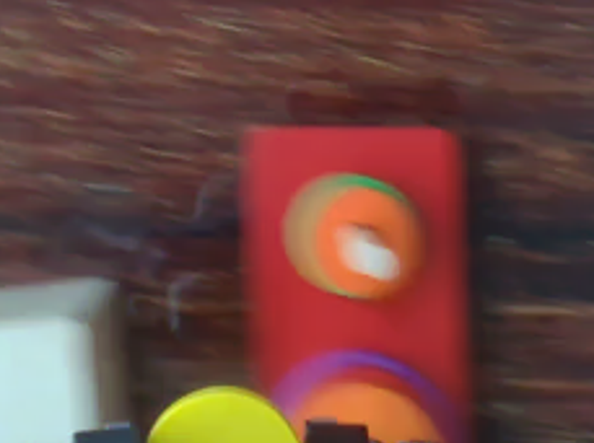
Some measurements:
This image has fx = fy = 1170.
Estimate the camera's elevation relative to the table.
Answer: 35.0 centimetres.
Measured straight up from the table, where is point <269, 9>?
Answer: 0.0 centimetres.
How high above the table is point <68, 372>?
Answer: 6.0 centimetres.
